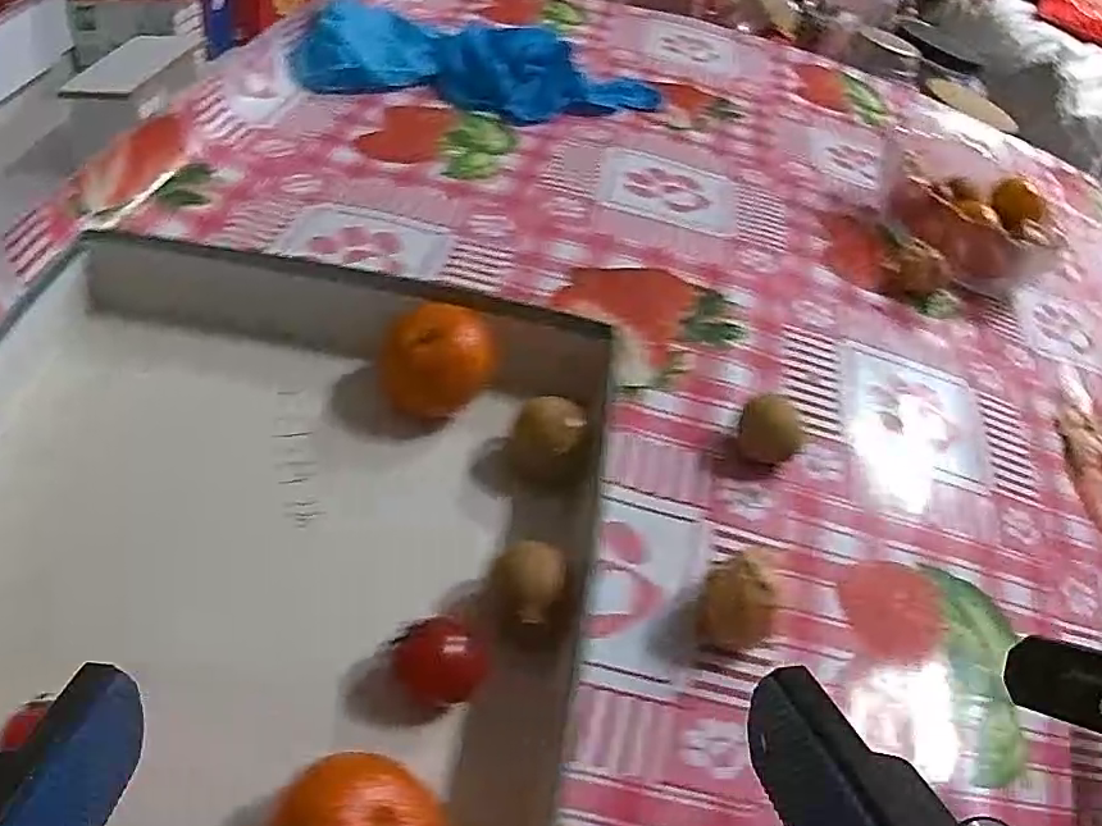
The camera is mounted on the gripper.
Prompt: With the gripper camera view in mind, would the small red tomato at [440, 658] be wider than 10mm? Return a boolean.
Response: true

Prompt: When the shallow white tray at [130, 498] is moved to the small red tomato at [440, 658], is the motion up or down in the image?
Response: down

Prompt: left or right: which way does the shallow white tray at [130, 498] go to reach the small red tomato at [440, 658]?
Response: right

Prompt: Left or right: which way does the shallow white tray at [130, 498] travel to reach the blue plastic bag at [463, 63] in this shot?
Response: right

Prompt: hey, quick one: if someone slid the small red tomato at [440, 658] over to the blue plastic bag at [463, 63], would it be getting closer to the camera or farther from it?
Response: farther

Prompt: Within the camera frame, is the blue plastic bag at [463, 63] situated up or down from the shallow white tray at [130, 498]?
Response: up

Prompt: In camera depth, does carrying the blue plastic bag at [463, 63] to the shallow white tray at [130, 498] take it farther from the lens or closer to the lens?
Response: closer

